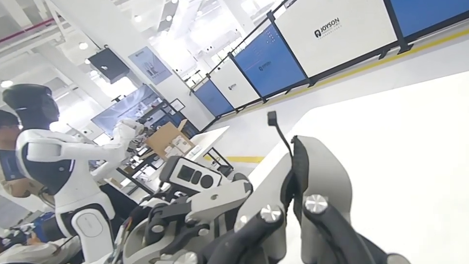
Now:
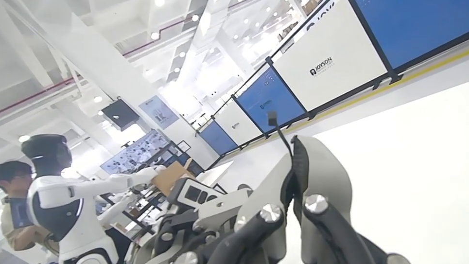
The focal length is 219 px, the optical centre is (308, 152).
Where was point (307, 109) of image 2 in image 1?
[308, 74]
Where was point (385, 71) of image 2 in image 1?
[395, 38]
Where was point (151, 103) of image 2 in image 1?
[141, 55]
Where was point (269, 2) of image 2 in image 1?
out of view
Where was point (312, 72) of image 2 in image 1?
[316, 33]
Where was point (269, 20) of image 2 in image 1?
out of view
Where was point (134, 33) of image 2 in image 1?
out of view
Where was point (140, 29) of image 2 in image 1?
out of view
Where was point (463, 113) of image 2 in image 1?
out of view
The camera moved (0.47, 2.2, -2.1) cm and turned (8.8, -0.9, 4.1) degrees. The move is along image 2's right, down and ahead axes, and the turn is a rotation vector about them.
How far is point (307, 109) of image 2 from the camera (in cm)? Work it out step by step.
In image 1: (308, 74)
Lens distortion: small
With the camera's turn undone = (308, 74) rotated by (-8.8, 0.9, -4.1) degrees = (307, 110)
Parallax in y = 110 - 109 = 1 px, too small to triangulate
Depth ≈ 321.6 cm
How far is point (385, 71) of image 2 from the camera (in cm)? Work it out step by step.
In image 1: (395, 38)
Lens distortion: small
With the camera's turn undone = (395, 38) rotated by (-8.8, 0.9, -4.1) degrees = (386, 72)
Parallax in x = 386 - 385 = 1 px, too small to triangulate
Depth ≈ 236.2 cm
